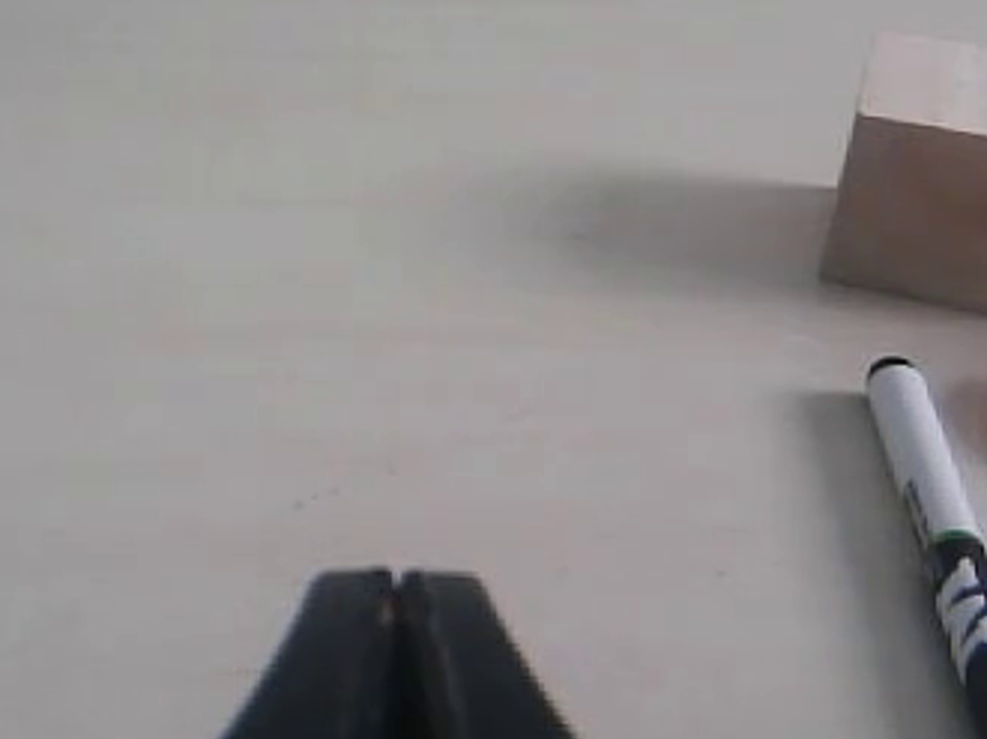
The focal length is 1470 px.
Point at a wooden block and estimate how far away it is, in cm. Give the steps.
Location: (961, 148)
Endpoints: (927, 301), (983, 50)
Size in the image = sqrt((983 - 927)^2 + (301 - 50)^2) = 257 px
Actual size ≈ 8.1 cm
Distance = focal length * actual size / size in the image = 1470 * 8.1 / 257 = 46.3 cm
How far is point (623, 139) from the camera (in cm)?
53.9
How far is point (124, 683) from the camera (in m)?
0.331
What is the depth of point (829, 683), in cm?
33.7
